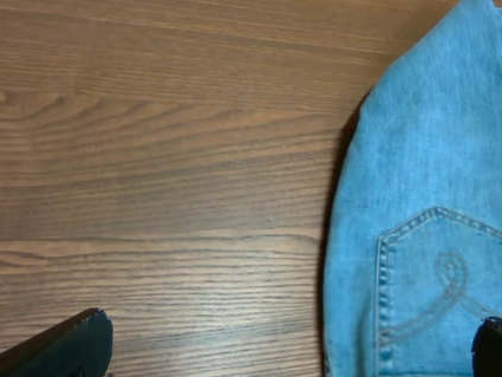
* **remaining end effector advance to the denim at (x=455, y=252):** 0.182 m.
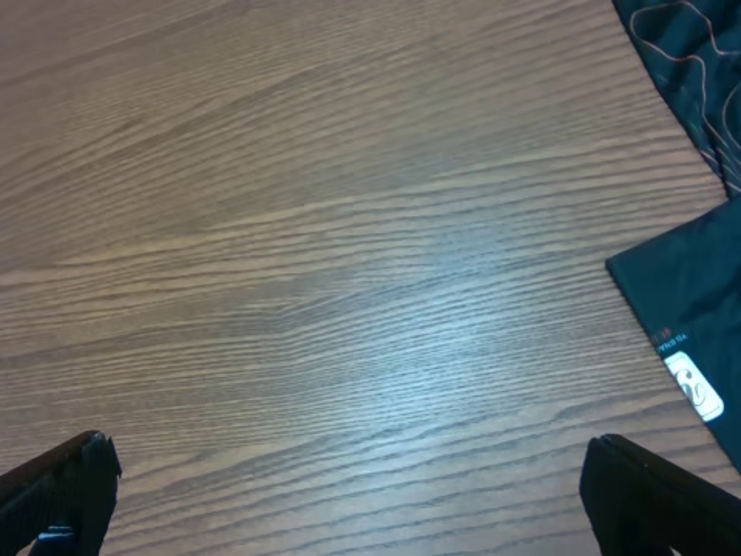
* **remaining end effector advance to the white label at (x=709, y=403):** 0.145 m.
